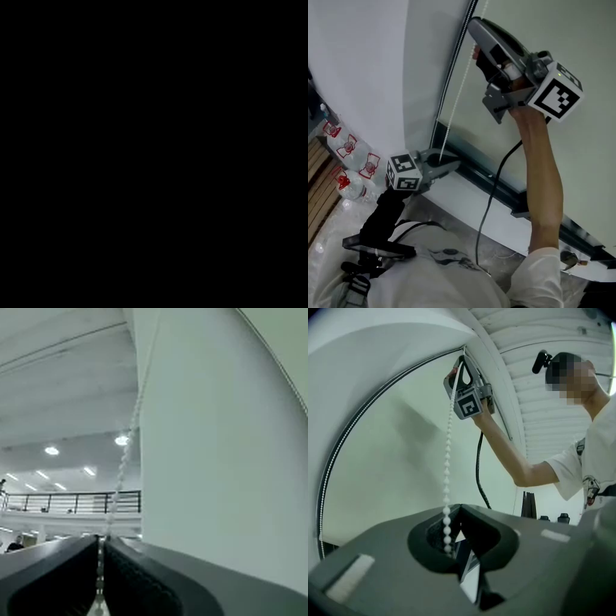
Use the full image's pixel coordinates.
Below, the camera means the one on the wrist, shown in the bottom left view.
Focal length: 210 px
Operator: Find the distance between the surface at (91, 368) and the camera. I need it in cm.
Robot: Approx. 138 centimeters.
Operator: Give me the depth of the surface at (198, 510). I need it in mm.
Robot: Approx. 220 millimeters.
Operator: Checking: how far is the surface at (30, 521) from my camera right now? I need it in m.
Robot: Approx. 4.32 meters.
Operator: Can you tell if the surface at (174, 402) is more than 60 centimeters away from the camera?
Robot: Nope.
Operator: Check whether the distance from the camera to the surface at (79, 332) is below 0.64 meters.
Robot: Nope.
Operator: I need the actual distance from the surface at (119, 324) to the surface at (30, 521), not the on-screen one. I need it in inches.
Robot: Approx. 187 inches.
